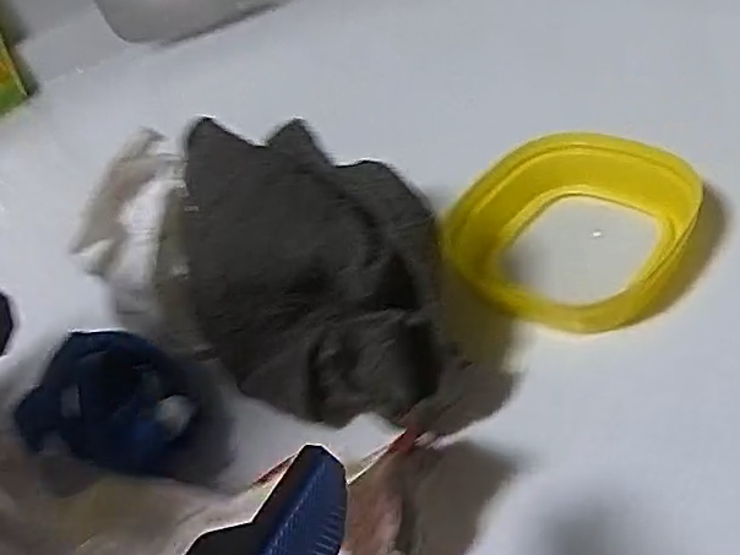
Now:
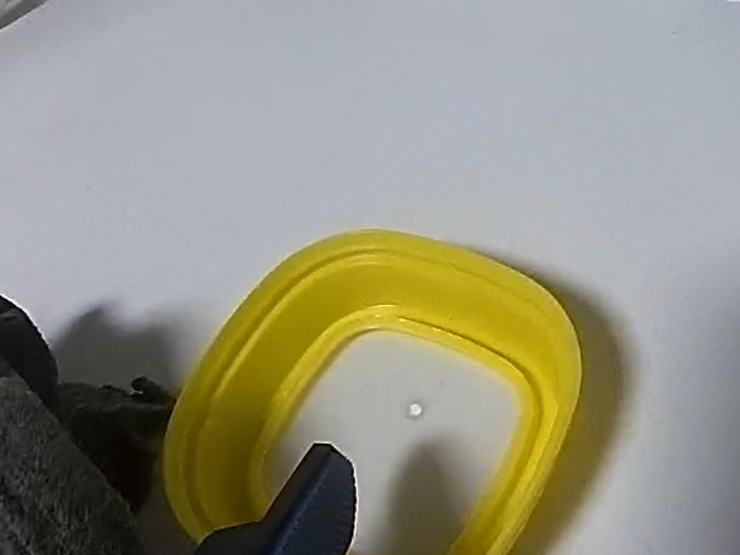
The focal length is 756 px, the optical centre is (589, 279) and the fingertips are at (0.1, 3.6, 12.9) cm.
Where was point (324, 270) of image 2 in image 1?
[543, 155]
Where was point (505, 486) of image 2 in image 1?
[647, 271]
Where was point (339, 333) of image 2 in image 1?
[546, 197]
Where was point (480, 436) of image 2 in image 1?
[635, 246]
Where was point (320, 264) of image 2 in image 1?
[541, 151]
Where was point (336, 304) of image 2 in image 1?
[547, 178]
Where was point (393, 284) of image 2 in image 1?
[584, 168]
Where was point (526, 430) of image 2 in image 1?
[663, 244]
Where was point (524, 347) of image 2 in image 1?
[667, 201]
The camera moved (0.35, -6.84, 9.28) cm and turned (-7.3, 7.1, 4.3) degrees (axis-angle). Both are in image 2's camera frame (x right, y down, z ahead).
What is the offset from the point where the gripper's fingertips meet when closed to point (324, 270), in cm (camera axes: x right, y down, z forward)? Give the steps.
Match in image 1: (543, 155)
Lens distortion: small
With the camera's turn undone = (543, 155) rotated by (7.3, -7.1, -4.3) degrees = (431, 58)
Disparity in y = 58 − 270 = -212 px
Pixels from centre = 58 − 279 = -221 px
Depth = (focal length × move down − pixels from centre × move ahead) ÷ disparity = (756 × (-6.84) − (-221) × 9.28) ÷ (-212) = (-5171.04 − (-2050.88)) ÷ (-212) = -3120.16 ÷ (-212) = 14.7 cm
Right of the camera ≈ -5.4 cm
Down from the camera ≈ -0.2 cm
Offset = (right, down, depth) − fingertips = (-5.4, -0.2, 14.7) − (0.1, 3.6, 12.9) = (-5.5, -3.8, 1.8) cm
If I closed now, would that point be between the fingertips? no
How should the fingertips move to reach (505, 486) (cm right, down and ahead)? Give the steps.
Match in image 1: (647, 271)
Lens distortion: small
With the camera's turn undone = (647, 271) rotated by (7.3, -7.1, -4.3) degrees = (549, 173)
Disparity in y = 173 − 486 = -313 px
Pixels from centre = 173 − 279 = -106 px
Depth = (focal length × move down − pixels from centre × move ahead) ÷ disparity = (756 × (-6.84) − (-106) × 9.28) ÷ (-313) = (-5171.04 − (-983.68)) ÷ (-313) = -4187.36 ÷ (-313) = 13.4 cm
Right of the camera = (x − centre x) × depth ÷ focal length = (505 − 589) × 13.4 ÷ 756 = -1.5 cm
Down from the camera = (y − centre y) × depth ÷ focal length = (486 − 279) × 13.4 ÷ 756 = 3.7 cm
Offset = (right, down, depth) − fingertips = (-1.5, 3.7, 13.4) − (0.1, 3.6, 12.9) = (-1.6, 0.1, 0.5) cm
If I closed now, would that point be between the fingertips? yes
